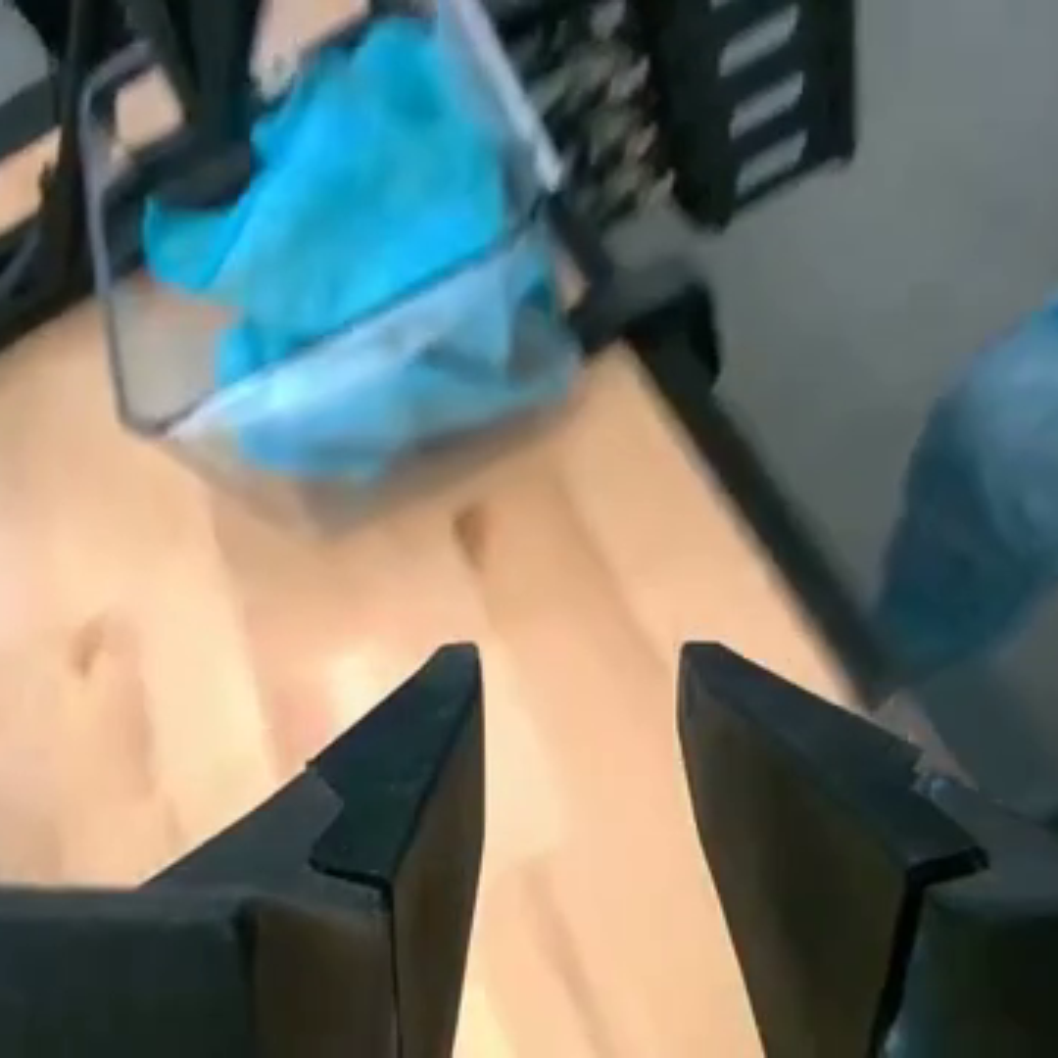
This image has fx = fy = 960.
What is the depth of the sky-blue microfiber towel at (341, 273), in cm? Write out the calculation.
True span ≈ 12.4 cm
Edges: (270, 116), (419, 446)
Apparent span = √((419 - 270)² + (446 - 116)²) = 362 px
Distance = focal length × true span / apparent span = 960 × 12.4 / 362 = 32.9 cm
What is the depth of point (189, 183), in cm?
34.0
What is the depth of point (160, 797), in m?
0.357
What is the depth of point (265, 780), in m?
0.345
